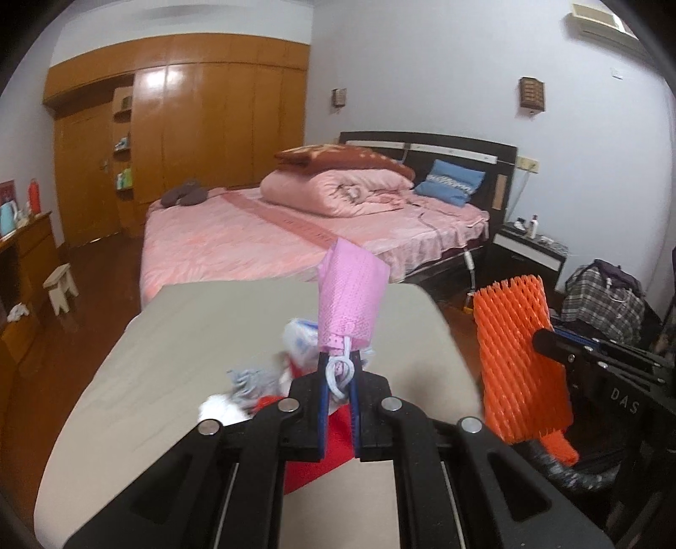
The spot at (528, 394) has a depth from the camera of 141 mm.
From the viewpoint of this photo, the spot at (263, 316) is 414 mm away.
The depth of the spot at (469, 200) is 1604 mm.
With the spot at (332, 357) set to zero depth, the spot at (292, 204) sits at 1161 mm.
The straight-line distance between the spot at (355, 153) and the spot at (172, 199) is 1275 mm.
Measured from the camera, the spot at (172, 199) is 1456 mm away.
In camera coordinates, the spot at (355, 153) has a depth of 1142 mm.
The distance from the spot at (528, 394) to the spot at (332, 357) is 155 mm.
